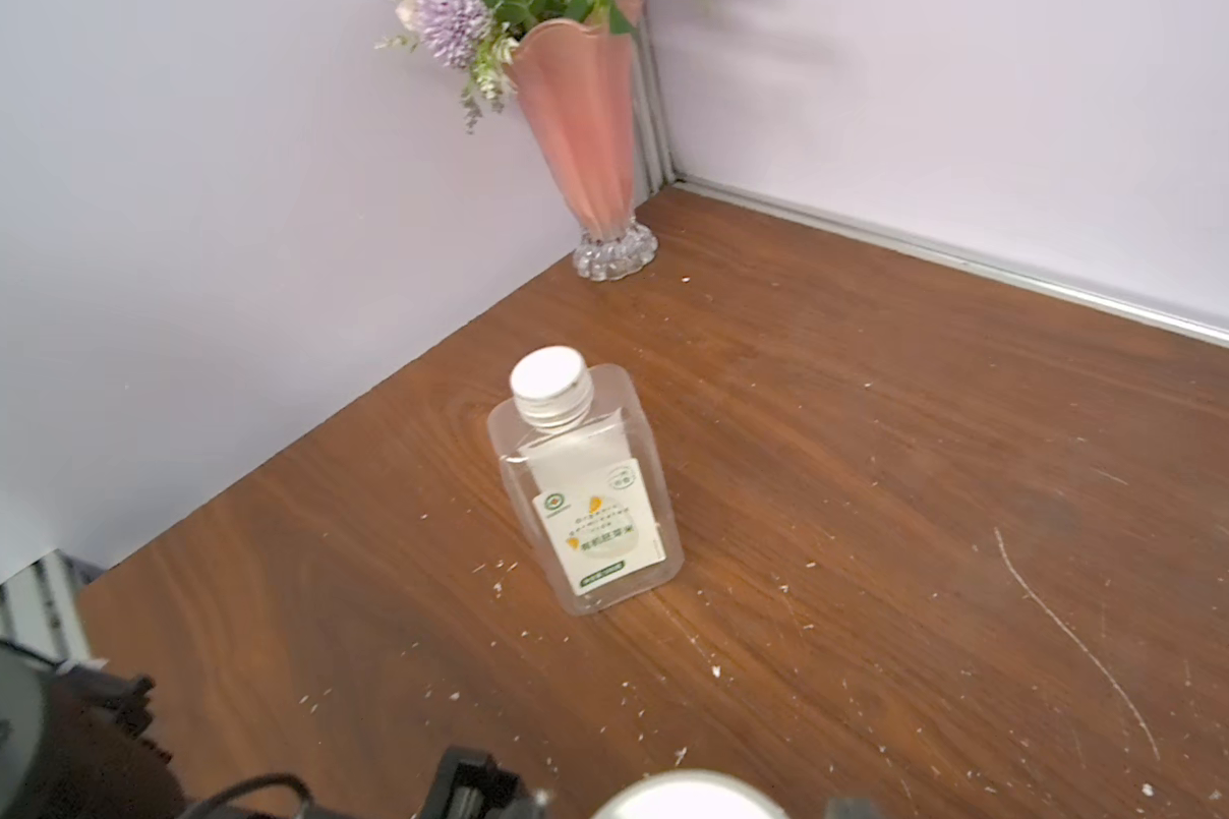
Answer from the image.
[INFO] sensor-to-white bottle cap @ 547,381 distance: 34.7 centimetres
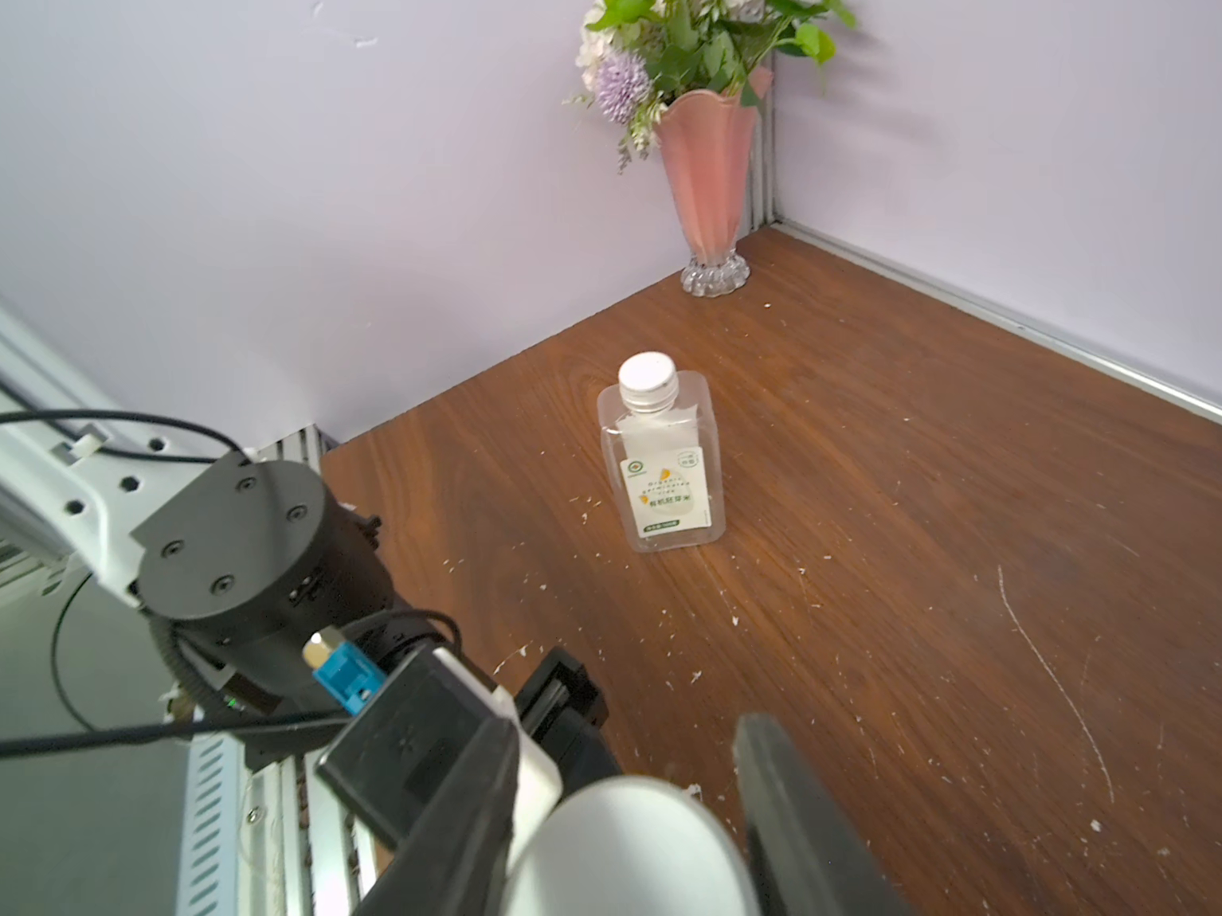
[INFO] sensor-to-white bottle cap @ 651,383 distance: 35.7 centimetres
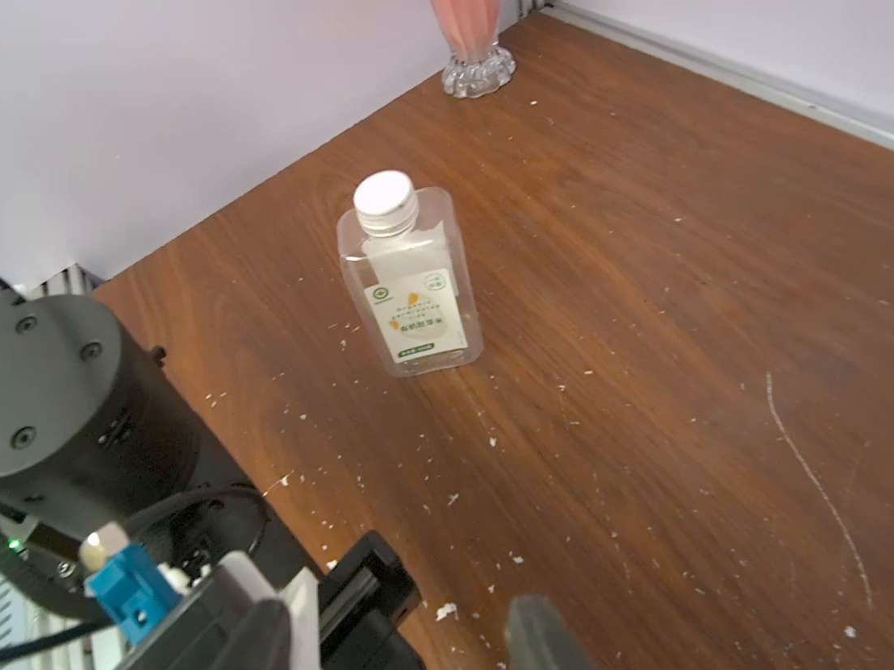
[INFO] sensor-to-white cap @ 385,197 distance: 34.3 centimetres
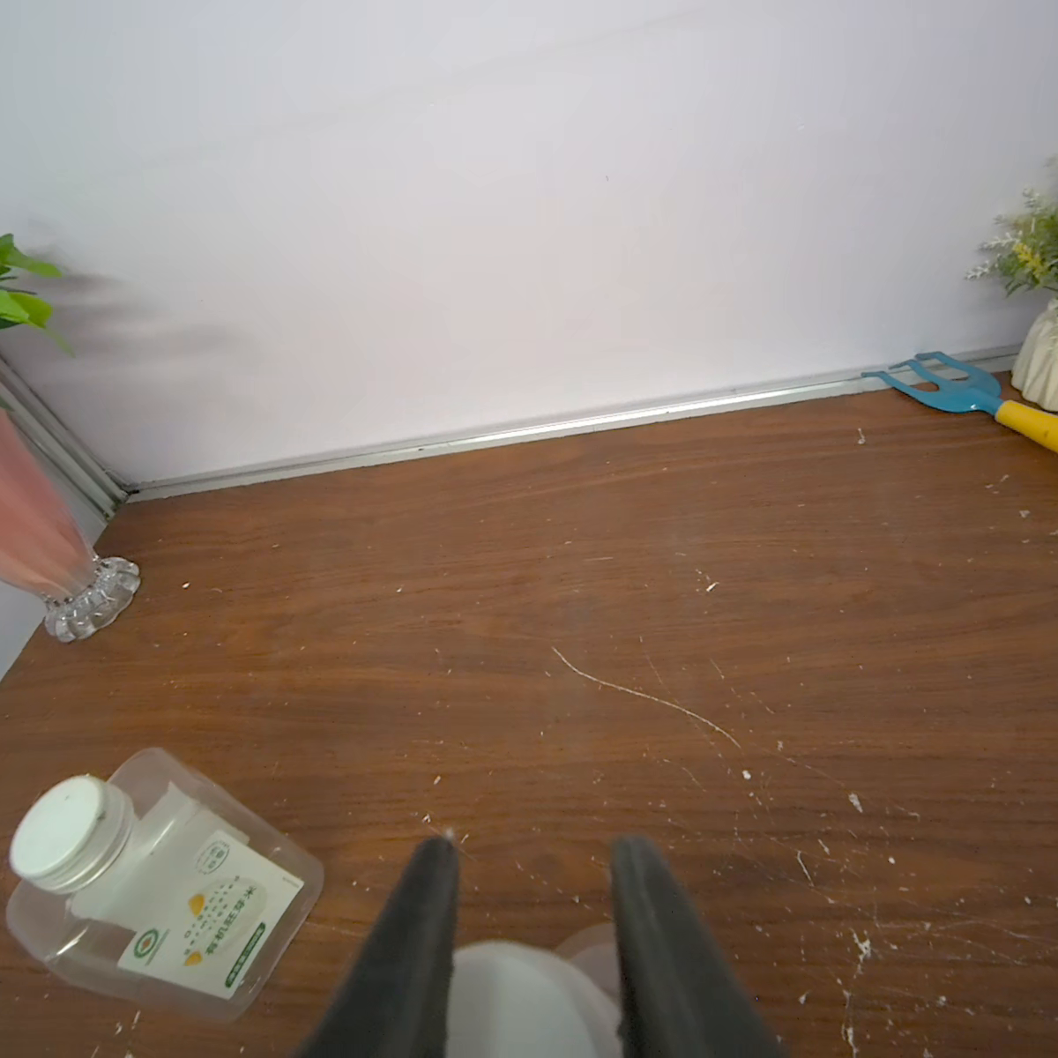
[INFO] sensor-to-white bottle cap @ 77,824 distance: 24.4 centimetres
